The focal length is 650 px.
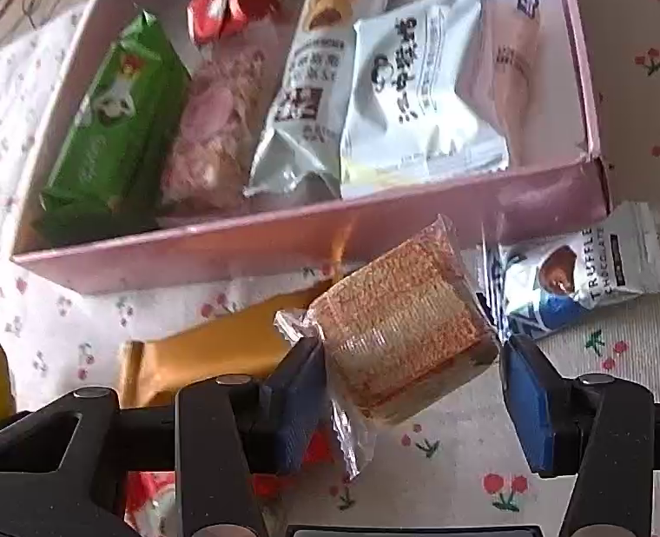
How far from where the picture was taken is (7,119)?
1.448ft

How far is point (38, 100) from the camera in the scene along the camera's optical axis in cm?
42.2

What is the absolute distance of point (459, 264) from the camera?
0.143m

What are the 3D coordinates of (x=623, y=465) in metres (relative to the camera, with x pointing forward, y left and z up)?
(0.069, -0.034, -0.024)

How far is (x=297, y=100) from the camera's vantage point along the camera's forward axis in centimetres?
24.0

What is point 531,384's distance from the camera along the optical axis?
0.334 ft

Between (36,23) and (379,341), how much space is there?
4.679ft

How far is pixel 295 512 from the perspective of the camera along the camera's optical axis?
21.7 cm

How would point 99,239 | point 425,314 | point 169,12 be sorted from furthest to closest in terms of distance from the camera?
point 169,12, point 99,239, point 425,314

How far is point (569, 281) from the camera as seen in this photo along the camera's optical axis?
182 millimetres

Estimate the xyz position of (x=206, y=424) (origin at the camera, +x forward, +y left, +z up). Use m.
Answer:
(0.085, 0.017, -0.021)

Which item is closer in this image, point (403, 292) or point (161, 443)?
point (161, 443)

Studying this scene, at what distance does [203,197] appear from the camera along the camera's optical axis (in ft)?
0.841

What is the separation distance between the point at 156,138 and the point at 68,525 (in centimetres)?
23.0

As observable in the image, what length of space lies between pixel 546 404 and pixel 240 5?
0.812ft

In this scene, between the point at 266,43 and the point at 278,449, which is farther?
the point at 266,43

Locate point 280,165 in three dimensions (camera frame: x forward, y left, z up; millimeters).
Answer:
(243, 19, 38)

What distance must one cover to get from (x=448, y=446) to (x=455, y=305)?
0.265 ft

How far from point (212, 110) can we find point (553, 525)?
205 mm

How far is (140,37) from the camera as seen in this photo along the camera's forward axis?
27.0 cm

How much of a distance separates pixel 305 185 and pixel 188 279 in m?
0.070

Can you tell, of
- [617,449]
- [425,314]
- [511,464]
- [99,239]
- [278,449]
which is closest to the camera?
[617,449]

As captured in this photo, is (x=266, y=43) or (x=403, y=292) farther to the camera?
(x=266, y=43)
